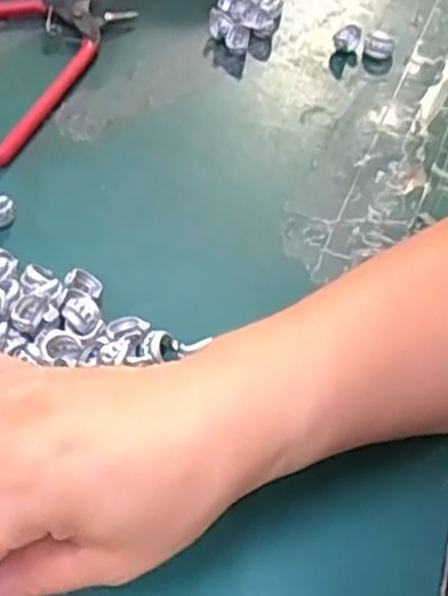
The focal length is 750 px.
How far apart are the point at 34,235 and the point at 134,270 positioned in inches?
2.19

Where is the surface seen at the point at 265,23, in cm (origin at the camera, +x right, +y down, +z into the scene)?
(2.4, -16.1, 46.0)

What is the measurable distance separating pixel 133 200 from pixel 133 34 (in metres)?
0.13

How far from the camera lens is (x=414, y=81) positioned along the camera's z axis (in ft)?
1.47

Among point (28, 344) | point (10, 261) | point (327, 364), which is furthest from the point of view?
point (10, 261)

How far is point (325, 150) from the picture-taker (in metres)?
0.41

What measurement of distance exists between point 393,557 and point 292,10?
34.1cm

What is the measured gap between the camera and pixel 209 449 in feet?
0.75

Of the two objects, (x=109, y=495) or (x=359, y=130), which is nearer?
(x=109, y=495)

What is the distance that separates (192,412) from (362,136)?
0.765ft

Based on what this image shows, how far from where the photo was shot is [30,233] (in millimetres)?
370

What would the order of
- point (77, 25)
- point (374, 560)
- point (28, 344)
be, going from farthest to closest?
point (77, 25), point (28, 344), point (374, 560)

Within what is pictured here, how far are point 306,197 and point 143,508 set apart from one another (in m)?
0.21

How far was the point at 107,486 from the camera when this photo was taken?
0.701 feet

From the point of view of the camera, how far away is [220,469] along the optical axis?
0.23 m

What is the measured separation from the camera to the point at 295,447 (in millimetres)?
245

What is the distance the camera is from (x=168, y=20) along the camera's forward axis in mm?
466

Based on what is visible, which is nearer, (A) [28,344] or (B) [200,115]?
(A) [28,344]

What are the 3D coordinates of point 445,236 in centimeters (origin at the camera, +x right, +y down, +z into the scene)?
(8.8, -2.4, 30.6)

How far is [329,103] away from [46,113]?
15.7cm

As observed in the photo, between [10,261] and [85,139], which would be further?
[85,139]

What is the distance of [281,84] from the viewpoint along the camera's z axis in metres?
0.44

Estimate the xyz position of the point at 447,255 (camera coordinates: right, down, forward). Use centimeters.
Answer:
(8.5, -1.6, 29.3)
